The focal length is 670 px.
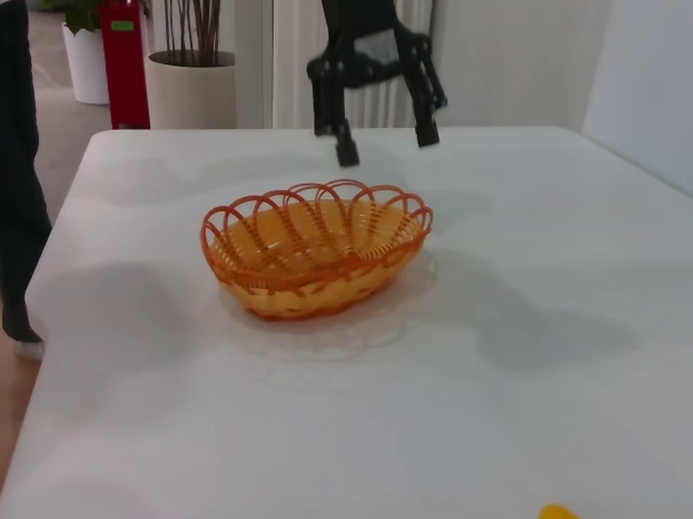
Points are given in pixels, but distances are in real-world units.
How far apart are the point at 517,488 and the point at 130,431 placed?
0.615 feet

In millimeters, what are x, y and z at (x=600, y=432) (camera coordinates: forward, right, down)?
(350, 131, 90)

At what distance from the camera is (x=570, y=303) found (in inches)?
18.48

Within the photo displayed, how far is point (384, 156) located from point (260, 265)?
317 millimetres

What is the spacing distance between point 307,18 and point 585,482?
5.311 ft

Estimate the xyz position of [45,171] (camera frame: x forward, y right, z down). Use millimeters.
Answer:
(2670, -1179, -344)

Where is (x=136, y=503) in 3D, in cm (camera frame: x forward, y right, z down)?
(29.4, -9.1, 10.6)

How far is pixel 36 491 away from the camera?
0.30 m

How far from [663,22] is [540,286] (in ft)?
1.30

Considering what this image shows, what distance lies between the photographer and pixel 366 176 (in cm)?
69.1

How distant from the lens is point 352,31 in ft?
1.41

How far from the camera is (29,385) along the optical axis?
147.7 cm

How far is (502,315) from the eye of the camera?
0.45 m

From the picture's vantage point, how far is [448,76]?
173.1cm

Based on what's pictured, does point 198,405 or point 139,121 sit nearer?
point 198,405

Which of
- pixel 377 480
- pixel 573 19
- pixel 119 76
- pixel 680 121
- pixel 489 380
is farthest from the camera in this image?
pixel 119 76

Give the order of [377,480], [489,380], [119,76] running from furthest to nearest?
[119,76]
[489,380]
[377,480]

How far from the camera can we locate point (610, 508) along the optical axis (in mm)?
303

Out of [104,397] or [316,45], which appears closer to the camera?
[104,397]

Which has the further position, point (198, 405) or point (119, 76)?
point (119, 76)

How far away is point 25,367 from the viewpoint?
60.27 inches

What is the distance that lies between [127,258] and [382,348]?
0.21m

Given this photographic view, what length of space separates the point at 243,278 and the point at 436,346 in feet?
0.41
